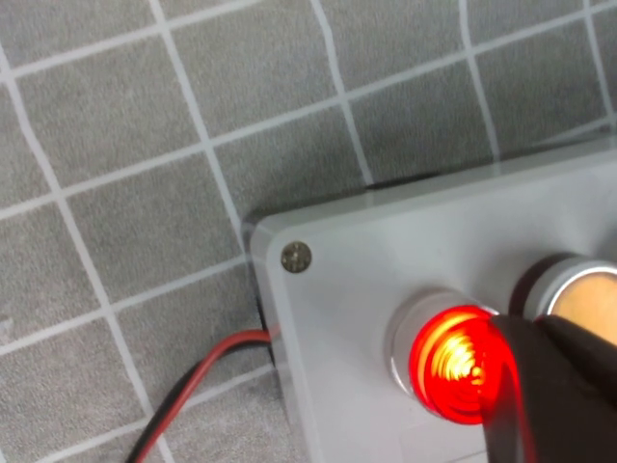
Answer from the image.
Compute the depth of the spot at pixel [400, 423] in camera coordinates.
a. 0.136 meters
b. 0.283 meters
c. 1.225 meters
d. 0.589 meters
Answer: a
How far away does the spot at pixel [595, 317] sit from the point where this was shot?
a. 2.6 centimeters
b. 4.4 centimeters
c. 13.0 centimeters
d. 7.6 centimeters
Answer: c
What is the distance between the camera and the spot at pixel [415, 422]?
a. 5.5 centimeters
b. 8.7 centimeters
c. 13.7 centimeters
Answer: c
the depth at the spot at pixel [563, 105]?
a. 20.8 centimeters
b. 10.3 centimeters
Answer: a
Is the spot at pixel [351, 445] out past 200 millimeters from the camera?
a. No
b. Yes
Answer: a
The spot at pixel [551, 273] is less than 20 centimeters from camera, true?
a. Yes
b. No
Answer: a
